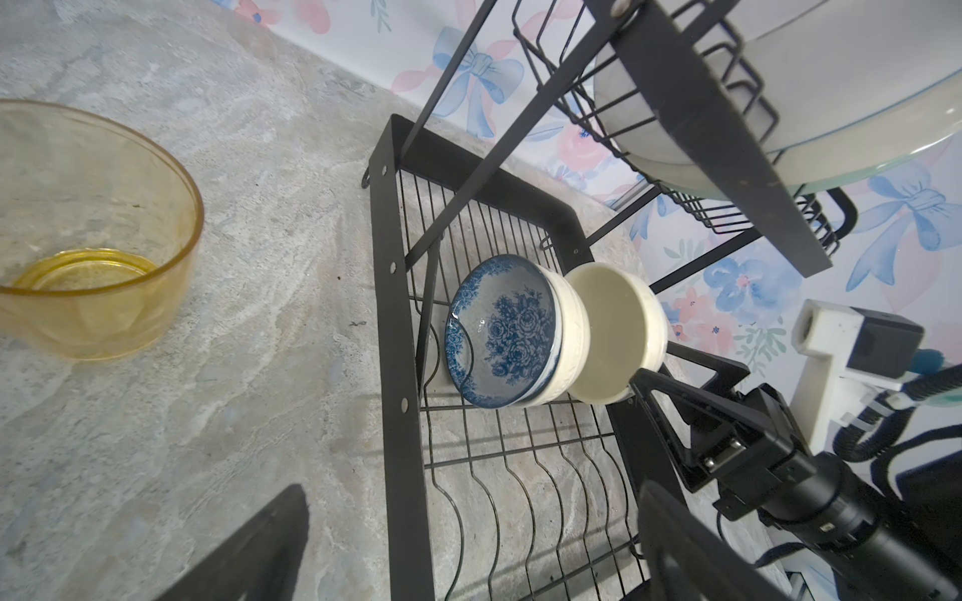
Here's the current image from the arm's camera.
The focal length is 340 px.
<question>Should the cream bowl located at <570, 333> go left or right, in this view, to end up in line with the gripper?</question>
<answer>left</answer>
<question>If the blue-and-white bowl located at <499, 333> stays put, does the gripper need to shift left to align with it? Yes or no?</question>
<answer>no</answer>
